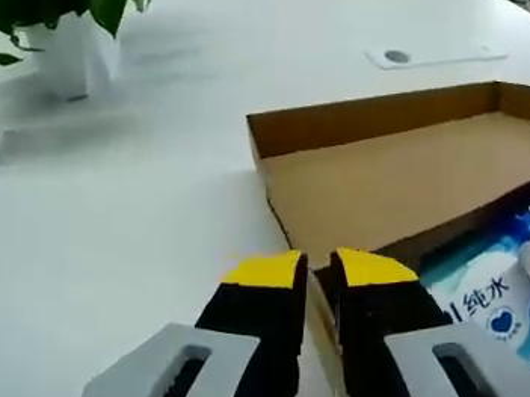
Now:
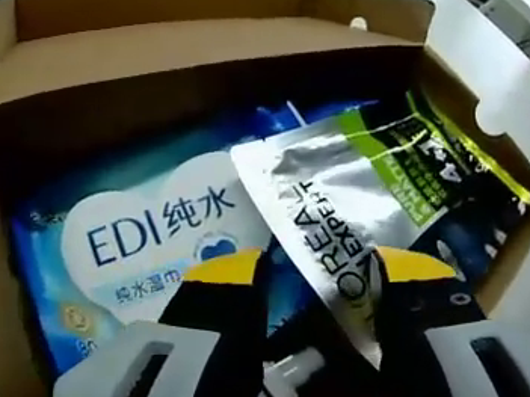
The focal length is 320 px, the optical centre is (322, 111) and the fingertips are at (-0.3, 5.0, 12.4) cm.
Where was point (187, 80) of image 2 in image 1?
[472, 214]
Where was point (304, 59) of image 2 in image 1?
out of view
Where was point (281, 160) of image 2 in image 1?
out of view
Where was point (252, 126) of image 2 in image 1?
[510, 228]
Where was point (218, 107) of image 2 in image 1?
[486, 223]
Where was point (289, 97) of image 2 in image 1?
[528, 203]
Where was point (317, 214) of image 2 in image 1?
out of view
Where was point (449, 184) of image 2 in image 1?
out of view
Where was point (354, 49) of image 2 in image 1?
out of view
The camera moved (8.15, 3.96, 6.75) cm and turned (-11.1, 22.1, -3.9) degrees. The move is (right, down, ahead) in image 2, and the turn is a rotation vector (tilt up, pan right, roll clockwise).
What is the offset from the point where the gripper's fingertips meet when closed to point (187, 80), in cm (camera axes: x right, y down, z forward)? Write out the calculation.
In image 1: (472, 214)
Lens distortion: too large to triangulate
Estimated depth ≈ 13.4 cm
Right of the camera ≈ -6.0 cm
Down from the camera ≈ -1.4 cm
Offset = (right, down, depth) - fingertips = (-6.0, -1.4, 13.4) - (-0.3, 5.0, 12.4) = (-5.7, -6.4, 1.0) cm
If I closed now, would that point be between the fingertips? no
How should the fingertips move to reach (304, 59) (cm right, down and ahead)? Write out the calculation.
In image 1: out of view, so can't triangulate
Estimated depth ≈ 16.9 cm
Right of the camera = (x - centre x) * depth / focal length = (304 - 322) * 16.9 / 320 = -1.0 cm
Down from the camera = (y - centre y) * depth / focal length = (59 - 111) * 16.9 / 320 = -2.7 cm
Offset = (right, down, depth) - fingertips = (-1.0, -2.7, 16.9) - (-0.3, 5.0, 12.4) = (-0.7, -7.7, 4.5) cm
If I closed now, would that point be between the fingertips? no
